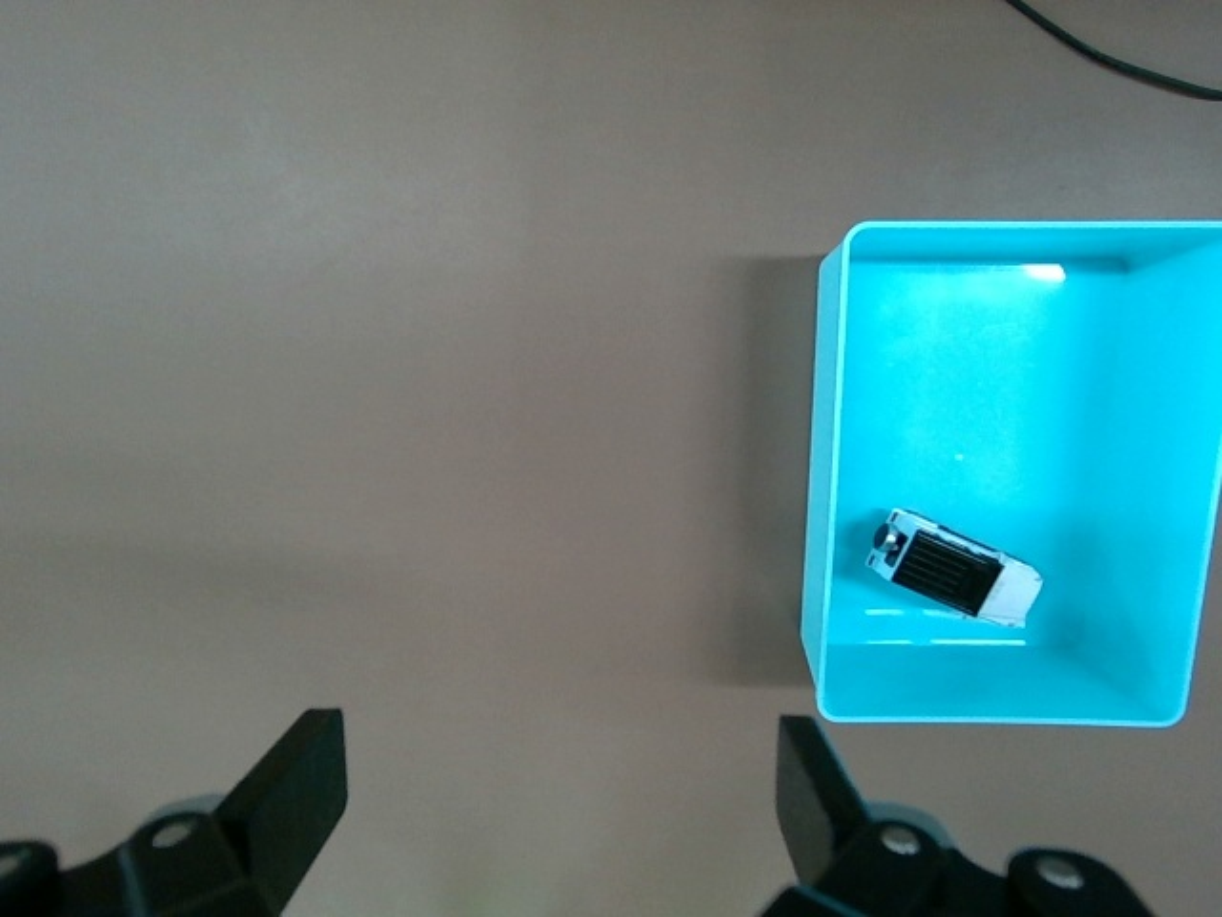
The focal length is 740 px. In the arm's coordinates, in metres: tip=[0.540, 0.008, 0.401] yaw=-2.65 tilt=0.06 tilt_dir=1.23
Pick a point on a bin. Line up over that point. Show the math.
Bin: pixel (825, 476)
Going straight down, the gripper lands at: (618, 463)
Offset right in the picture ≈ 0.131 m
Offset up in the picture ≈ 0.001 m
Picture right, in the arm's axes = (cos(yaw), sin(yaw)) = (cos(-2.65), sin(-2.65)) = (-0.882, -0.472)
Picture up, in the arm's axes = (-sin(yaw), cos(yaw)) = (0.472, -0.882)
Move = offset right × picture right + offset up × picture up = 0.131 × (-0.882, -0.472) + 0.001 × (0.472, -0.882) = (-0.115, -0.063) m
Goal = tip + move = (0.540, 0.008) + (-0.115, -0.063) = (0.425, -0.055) m
Distance to move = √((-0.115)² + (-0.063)²) = 0.131 m
Already lined up (within 0.02 m)? 0.131 ≥ 0.02, so no
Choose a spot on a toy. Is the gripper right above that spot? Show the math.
Toy: pixel (951, 568)
Going straight down, the gripper lands at: (618, 463)
Offset right in the picture ≈ 0.229 m
Offset up in the picture ≈ -0.069 m
Picture right, in the arm's axes = (cos(yaw), sin(yaw)) = (cos(-2.65), sin(-2.65)) = (-0.882, -0.472)
Picture up, in the arm's axes = (-sin(yaw), cos(yaw)) = (0.472, -0.882)
Move = offset right × picture right + offset up × picture up = 0.229 × (-0.882, -0.472) + (-0.069) × (0.472, -0.882) = (-0.235, -0.047) m
Goal = tip + move = (0.540, 0.008) + (-0.235, -0.047) = (0.305, -0.039) m
Distance to move = √((-0.235)² + (-0.047)²) = 0.240 m
Lined up (within 0.02 m)? 0.240 ≥ 0.02, so no
